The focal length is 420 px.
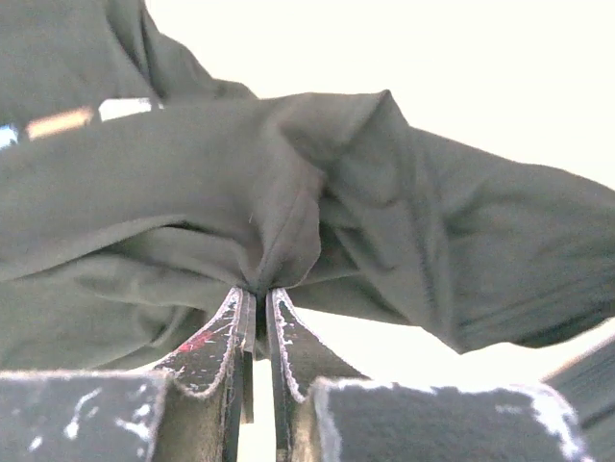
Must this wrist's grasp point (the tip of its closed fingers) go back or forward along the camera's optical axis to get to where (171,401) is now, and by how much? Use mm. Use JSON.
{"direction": "back", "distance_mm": 116}

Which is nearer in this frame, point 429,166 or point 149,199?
point 149,199

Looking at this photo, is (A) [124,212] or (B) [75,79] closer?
(A) [124,212]

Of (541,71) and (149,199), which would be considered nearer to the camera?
(149,199)

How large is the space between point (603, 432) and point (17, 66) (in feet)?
1.44

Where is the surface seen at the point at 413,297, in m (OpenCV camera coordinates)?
(0.057, 0.037, 0.233)

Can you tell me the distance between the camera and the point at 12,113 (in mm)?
287

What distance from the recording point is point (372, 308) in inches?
9.86

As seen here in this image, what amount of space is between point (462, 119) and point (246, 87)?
13.2 centimetres

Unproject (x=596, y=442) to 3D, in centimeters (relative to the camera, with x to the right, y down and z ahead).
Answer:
(15.3, 11.3, 23.3)

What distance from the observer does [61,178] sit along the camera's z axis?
206 millimetres

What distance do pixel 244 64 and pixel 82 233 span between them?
147mm

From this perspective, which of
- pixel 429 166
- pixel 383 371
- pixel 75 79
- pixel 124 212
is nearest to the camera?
pixel 124 212

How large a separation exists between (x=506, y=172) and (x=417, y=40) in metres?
0.10

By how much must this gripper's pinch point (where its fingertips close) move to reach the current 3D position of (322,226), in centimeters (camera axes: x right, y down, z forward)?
(2.5, -2.4, 10.3)

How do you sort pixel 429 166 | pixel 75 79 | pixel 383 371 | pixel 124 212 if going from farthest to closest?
pixel 75 79, pixel 383 371, pixel 429 166, pixel 124 212

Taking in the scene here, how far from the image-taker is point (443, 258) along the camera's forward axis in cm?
22.5

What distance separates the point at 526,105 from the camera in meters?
0.24

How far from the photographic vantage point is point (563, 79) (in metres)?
0.24

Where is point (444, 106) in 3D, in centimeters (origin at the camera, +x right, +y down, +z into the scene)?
(7.9, -7.2, 24.9)

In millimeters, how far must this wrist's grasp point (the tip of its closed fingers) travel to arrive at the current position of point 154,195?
91

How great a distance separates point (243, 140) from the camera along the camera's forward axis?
0.689ft

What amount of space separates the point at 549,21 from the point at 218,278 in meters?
0.23

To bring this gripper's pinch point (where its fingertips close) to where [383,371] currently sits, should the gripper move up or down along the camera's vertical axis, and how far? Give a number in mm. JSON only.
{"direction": "down", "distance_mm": 64}

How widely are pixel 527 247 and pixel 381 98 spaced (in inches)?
4.29

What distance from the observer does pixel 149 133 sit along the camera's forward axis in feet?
0.69

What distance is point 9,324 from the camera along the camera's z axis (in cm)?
22.6
